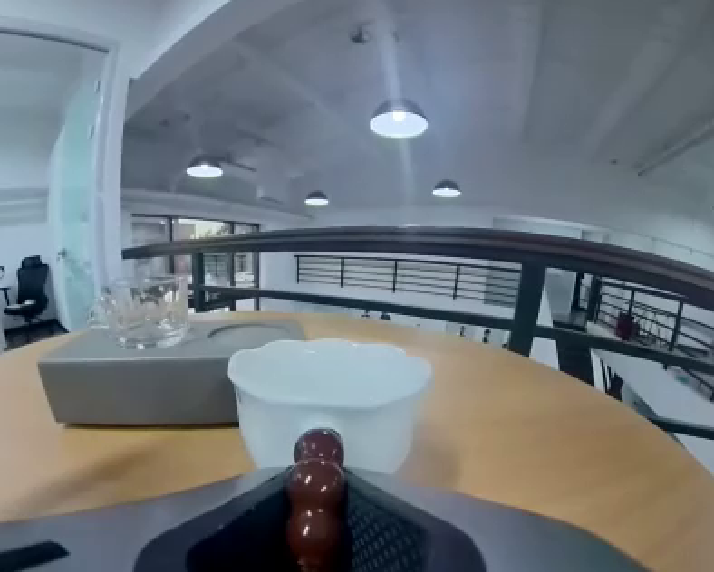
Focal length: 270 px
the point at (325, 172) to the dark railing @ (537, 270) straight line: 5.8 m
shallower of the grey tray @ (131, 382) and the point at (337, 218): the grey tray @ (131, 382)
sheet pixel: not visible
